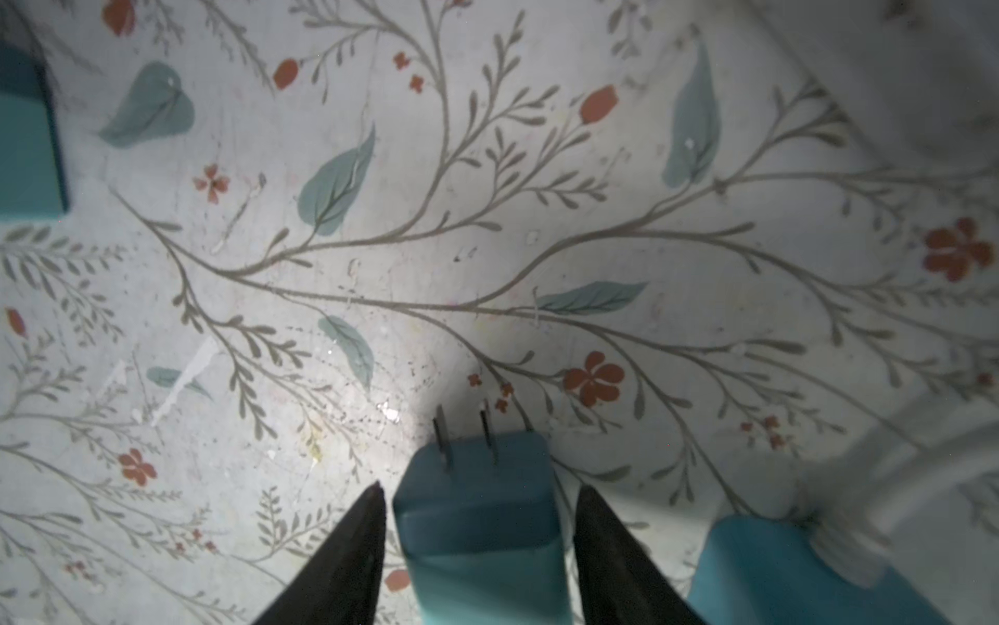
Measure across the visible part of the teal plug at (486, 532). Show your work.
Physical size: about 3.9 cm
Edge pixels: (400, 543), (561, 524)
Size in the image = sqrt((561 - 400)^2 + (543 - 524)^2) = 162 px
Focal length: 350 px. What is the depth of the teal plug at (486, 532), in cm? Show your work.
Distance from the camera = focal length * physical size / size in the image = 350 * 3.9 / 162 = 8.4 cm
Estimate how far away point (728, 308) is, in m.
0.093
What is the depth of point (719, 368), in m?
0.096
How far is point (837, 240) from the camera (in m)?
0.087
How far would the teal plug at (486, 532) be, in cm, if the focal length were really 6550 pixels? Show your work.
Distance from the camera = focal length * physical size / size in the image = 6550 * 3.9 / 162 = 157.7 cm
